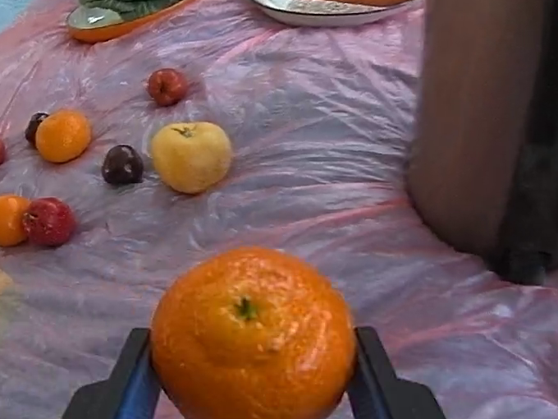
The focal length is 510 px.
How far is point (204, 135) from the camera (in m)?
0.324
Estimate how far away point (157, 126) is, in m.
0.379
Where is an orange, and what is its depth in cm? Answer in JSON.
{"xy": [254, 345], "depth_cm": 9.3}
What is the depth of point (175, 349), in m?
0.099
